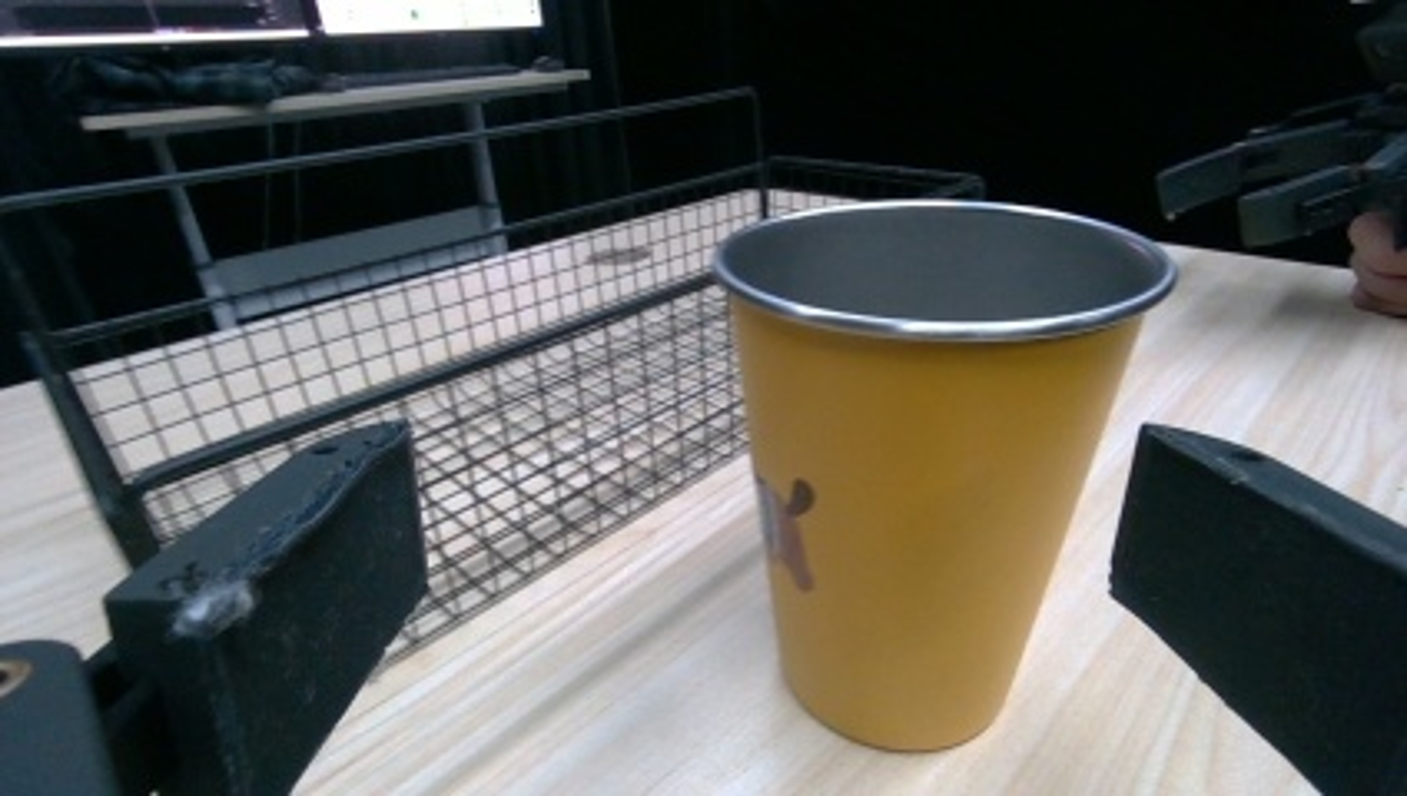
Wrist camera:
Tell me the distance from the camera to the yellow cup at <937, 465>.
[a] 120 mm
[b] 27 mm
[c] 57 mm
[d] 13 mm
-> a
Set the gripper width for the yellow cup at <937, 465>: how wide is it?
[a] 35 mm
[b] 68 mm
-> b
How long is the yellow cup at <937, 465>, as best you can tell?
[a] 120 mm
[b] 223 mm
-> a
